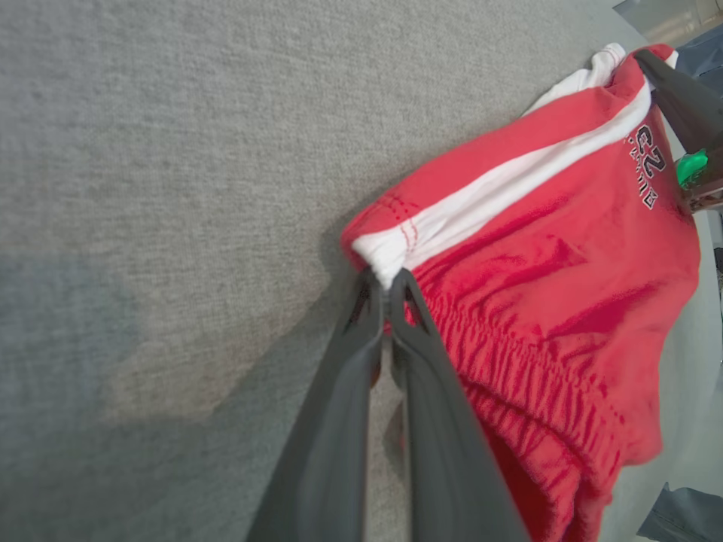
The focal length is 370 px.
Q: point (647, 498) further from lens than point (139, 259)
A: Yes.
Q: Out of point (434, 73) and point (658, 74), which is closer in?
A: Point (434, 73).
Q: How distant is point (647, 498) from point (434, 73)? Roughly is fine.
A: 34 centimeters.
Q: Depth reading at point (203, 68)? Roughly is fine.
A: 9 centimeters.
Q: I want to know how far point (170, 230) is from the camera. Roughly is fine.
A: 8 centimeters.
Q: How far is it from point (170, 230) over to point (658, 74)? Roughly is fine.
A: 30 centimeters.
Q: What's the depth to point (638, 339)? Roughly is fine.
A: 16 centimeters.
